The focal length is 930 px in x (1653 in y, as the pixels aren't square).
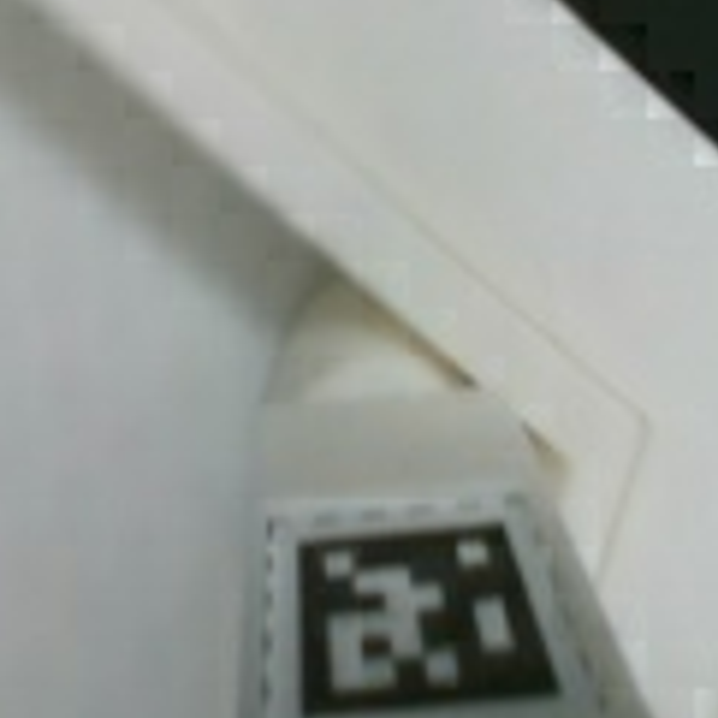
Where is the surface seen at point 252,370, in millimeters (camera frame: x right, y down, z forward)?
(-16, 1, 143)

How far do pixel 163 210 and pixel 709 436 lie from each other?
7.8 centimetres

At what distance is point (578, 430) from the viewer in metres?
0.119

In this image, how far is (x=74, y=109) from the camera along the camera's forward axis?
0.445 feet

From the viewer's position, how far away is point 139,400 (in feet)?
0.470

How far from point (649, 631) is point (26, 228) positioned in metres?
0.094

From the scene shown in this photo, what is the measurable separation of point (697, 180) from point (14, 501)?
0.335ft

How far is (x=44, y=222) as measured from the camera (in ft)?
0.454

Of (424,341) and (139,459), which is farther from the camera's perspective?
(139,459)

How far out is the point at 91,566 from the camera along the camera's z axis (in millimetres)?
147

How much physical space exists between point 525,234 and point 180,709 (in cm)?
7.3

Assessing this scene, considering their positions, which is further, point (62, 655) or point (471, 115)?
point (62, 655)

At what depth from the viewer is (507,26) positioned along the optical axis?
0.363 feet

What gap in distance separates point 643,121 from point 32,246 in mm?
87

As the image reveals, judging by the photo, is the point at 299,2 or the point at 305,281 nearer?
the point at 299,2

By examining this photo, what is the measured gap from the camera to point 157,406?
0.471 feet

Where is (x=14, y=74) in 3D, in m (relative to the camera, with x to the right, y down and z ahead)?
(-0.049, -0.023, 0.135)

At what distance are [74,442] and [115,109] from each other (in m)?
0.030

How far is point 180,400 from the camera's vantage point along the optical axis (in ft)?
0.470

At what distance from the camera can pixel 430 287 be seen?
11.5 cm

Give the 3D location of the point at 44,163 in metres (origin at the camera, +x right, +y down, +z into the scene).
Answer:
(-0.046, -0.016, 0.137)
